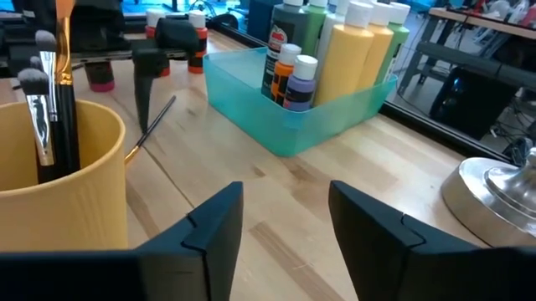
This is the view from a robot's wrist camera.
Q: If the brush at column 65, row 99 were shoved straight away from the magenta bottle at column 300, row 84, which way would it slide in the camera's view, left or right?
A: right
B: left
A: B: left
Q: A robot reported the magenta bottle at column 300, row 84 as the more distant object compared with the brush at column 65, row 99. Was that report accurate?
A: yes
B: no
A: A: yes
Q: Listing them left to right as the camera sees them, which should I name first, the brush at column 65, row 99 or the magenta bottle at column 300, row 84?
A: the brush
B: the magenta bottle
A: A: the brush
